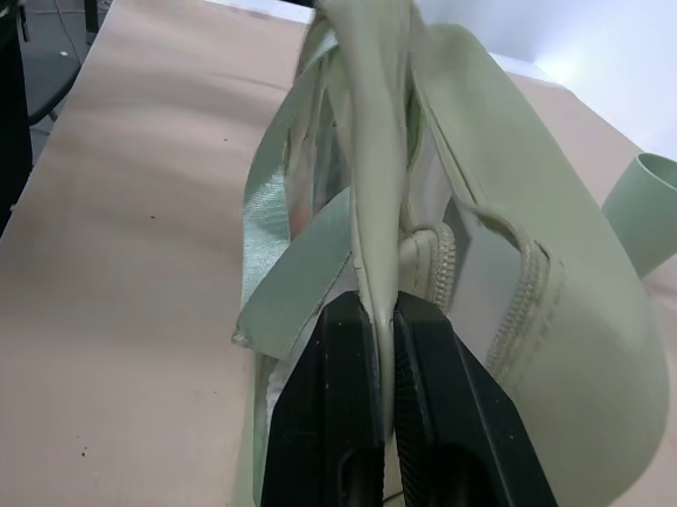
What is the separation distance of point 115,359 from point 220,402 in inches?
2.13

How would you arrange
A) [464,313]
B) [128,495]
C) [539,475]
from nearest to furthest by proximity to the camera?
[539,475] < [464,313] < [128,495]

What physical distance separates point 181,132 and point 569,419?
365 mm

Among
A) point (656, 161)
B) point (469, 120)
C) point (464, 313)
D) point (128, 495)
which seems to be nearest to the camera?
point (464, 313)

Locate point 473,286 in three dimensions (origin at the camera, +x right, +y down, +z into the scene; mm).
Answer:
(29, 7, 102)

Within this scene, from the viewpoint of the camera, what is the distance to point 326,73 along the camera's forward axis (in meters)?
0.181

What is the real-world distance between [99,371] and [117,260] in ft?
0.243

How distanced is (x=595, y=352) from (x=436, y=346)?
0.116ft

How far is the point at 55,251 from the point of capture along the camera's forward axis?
25.4 cm

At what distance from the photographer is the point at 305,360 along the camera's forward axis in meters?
0.073

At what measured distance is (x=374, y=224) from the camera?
0.319 feet

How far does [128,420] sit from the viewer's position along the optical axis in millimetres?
197

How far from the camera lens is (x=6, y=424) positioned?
0.596 feet

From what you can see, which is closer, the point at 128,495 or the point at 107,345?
the point at 128,495

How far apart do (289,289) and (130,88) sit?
0.373 metres

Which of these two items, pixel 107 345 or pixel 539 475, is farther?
pixel 107 345

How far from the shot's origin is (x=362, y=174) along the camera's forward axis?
108 mm

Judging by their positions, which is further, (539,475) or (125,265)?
(125,265)

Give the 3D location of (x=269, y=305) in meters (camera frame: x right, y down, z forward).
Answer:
(-0.020, 0.015, 0.134)

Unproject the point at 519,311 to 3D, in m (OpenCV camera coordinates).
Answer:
(0.034, 0.011, 0.088)

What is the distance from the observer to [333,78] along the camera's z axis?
0.170m

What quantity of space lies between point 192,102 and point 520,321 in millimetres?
407

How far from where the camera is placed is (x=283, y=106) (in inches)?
8.28
